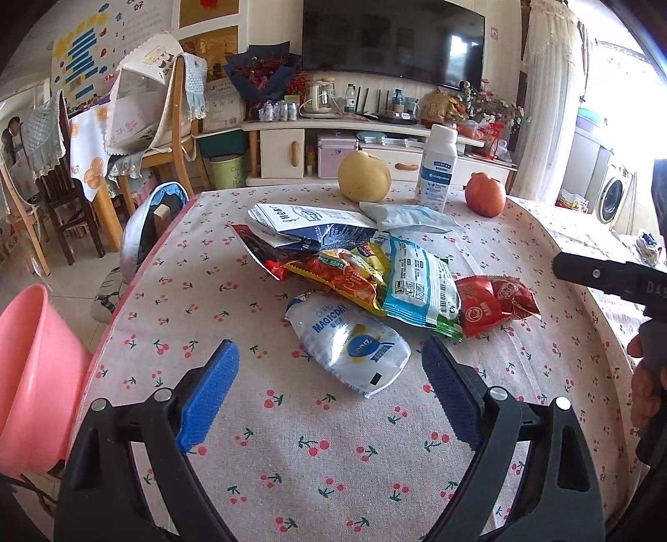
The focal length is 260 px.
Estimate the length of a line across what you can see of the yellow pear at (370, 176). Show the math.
Real span ≈ 7.9 cm
Endpoints: (337, 176), (391, 176)
Span in the image = 391 - 337 = 54 px
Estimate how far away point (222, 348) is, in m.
0.10
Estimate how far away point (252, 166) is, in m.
1.34
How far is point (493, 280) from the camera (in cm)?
22.6
